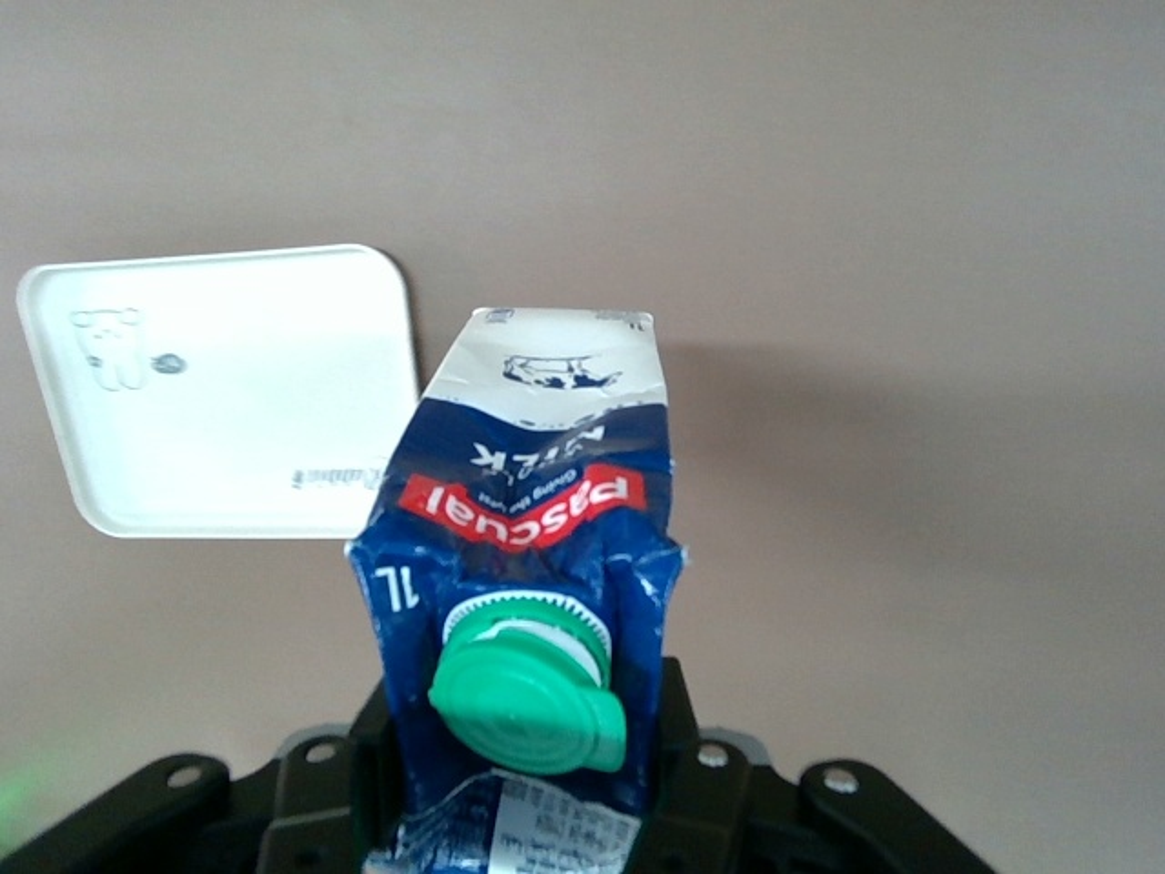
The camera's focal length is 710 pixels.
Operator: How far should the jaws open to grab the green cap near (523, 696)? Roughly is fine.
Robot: 3 cm.
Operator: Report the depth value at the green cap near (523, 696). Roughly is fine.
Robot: 12 cm.
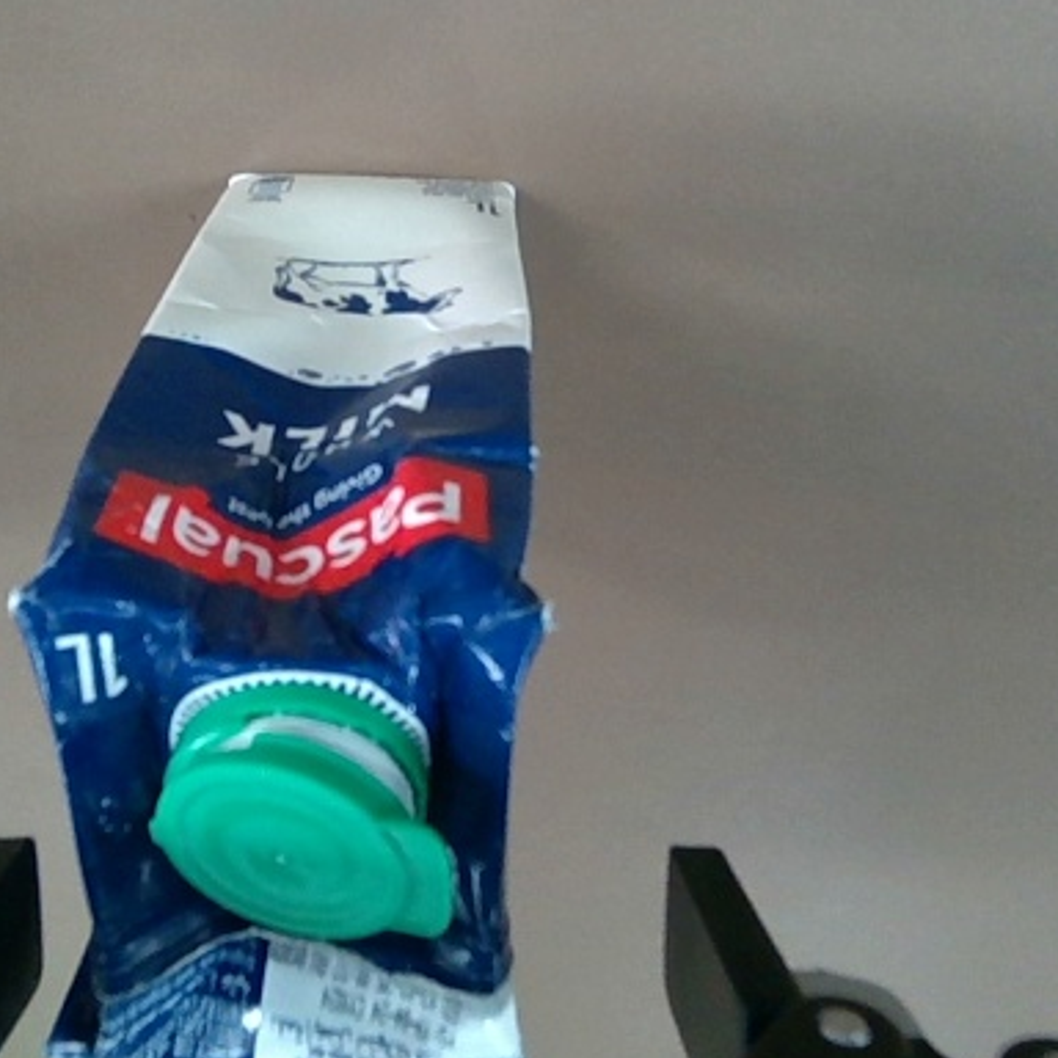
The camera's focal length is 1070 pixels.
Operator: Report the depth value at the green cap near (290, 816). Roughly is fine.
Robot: 11 cm.
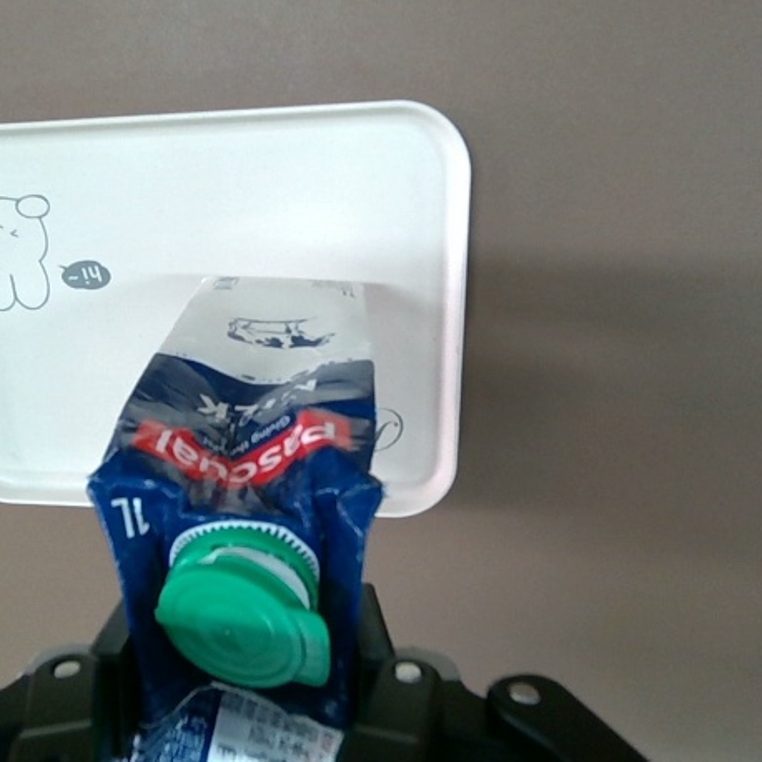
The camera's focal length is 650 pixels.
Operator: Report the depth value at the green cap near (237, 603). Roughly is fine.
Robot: 12 cm.
